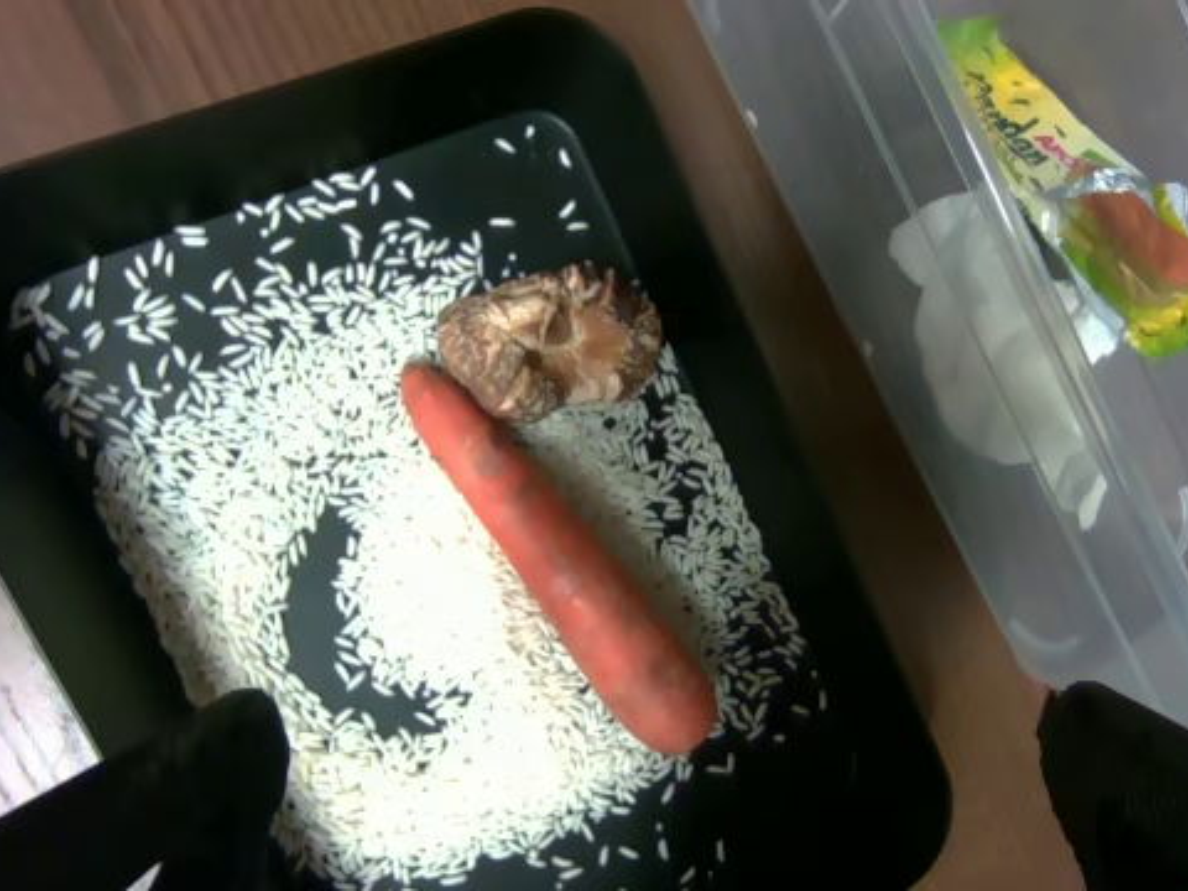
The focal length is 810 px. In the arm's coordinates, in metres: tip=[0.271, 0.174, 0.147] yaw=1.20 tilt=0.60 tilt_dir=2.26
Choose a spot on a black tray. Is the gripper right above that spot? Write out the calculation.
Black tray: at (18, 223)
Going straight down, the gripper lands at: (499, 587)
Error right in the image ≈ -0.118 m
Error up in the image ≈ 0.091 m
Image right, in the arm's axes = (cos(yaw), sin(yaw)) = (cos(1.20), sin(1.20)) = (0.362, 0.932)
Image up, in the arm's axes = (-sin(yaw), cos(yaw)) = (-0.932, 0.362)
Move = error right × image right + error up × image up = -0.118 × (0.362, 0.932) + 0.091 × (-0.932, 0.362) = (-0.128, -0.077) m
New position = tip + move = (0.271, 0.174) + (-0.128, -0.077) = (0.143, 0.097) m
Length of the move = √((-0.128)² + (-0.077)²) = 0.149 m
Lined up (within 0.02 m)? 0.149 ≥ 0.02, so no
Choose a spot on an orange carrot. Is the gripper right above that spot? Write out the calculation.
Orange carrot: at (558, 558)
Going straight down, the gripper lands at: (499, 587)
Error right in the image ≈ 0.012 m
Error up in the image ≈ 0.010 m
Image right, in the arm's axes = (cos(yaw), sin(yaw)) = (cos(1.20), sin(1.20)) = (0.362, 0.932)
Image up, in the arm's axes = (-sin(yaw), cos(yaw)) = (-0.932, 0.362)
Move = error right × image right + error up × image up = 0.012 × (0.362, 0.932) + 0.010 × (-0.932, 0.362) = (-0.005, 0.015) m
New position = tip + move = (0.271, 0.174) + (-0.005, 0.015) = (0.266, 0.189) m
Length of the move = √((-0.005)² + 0.015²) = 0.016 m
Lined up (within 0.02 m)? 0.016 < 0.02, so yes
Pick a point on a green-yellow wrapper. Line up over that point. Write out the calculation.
Green-yellow wrapper: at (1119, 211)
Going straight down, the gripper lands at: (499, 587)
Error right in the image ≈ 0.170 m
Error up in the image ≈ 0.113 m
Image right, in the arm's axes = (cos(yaw), sin(yaw)) = (cos(1.20), sin(1.20)) = (0.362, 0.932)
Image up, in the arm's axes = (-sin(yaw), cos(yaw)) = (-0.932, 0.362)
Move = error right × image right + error up × image up = 0.170 × (0.362, 0.932) + 0.113 × (-0.932, 0.362) = (-0.044, 0.199) m
New position = tip + move = (0.271, 0.174) + (-0.044, 0.199) = (0.227, 0.373) m
Length of the move = √((-0.044)² + 0.199²) = 0.204 m
Lined up already (within 0.02 m)? 0.204 ≥ 0.02, so no
